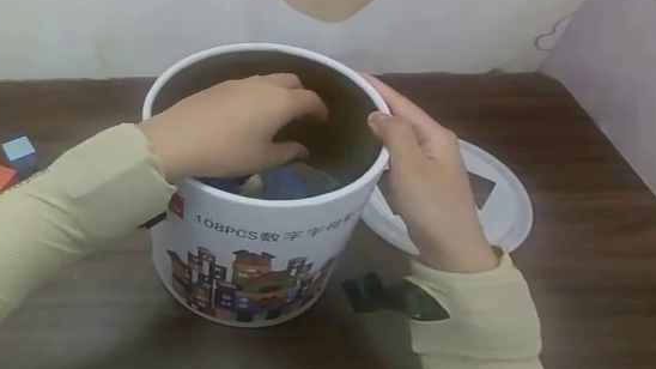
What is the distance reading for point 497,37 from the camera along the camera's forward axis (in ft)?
2.518

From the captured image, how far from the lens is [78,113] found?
2.091 ft

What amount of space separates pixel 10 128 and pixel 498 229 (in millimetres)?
542

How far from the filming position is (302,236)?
0.399 meters

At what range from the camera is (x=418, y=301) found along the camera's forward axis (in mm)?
420

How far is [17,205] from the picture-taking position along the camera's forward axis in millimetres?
290

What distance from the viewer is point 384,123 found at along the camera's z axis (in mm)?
400

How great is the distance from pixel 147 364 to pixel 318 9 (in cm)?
46.7

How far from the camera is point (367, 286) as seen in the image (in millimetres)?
452

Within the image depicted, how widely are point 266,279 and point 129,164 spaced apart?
0.182m

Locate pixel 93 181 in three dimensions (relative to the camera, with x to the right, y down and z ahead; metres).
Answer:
(-0.125, 0.001, 0.291)

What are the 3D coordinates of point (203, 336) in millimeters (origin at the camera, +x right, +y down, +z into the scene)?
(-110, 150, 519)

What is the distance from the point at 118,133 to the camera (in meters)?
0.316

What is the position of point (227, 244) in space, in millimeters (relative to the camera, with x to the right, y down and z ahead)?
(-69, 47, 399)

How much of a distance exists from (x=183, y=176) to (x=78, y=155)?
6.6 cm

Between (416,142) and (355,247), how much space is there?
0.221m

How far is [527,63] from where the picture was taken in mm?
820
